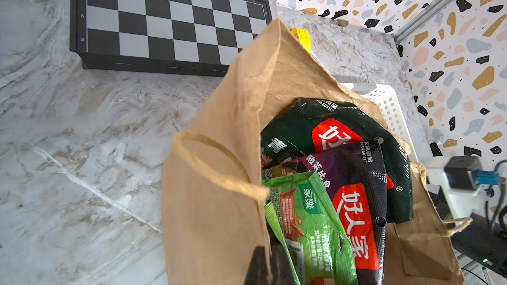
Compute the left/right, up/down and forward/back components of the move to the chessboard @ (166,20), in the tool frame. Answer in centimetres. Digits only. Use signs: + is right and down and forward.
[-18.8, -12.3, 34.0]
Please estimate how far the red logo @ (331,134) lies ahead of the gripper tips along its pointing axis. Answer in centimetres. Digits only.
13.4
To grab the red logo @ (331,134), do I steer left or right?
right
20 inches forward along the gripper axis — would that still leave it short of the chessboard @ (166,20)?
no
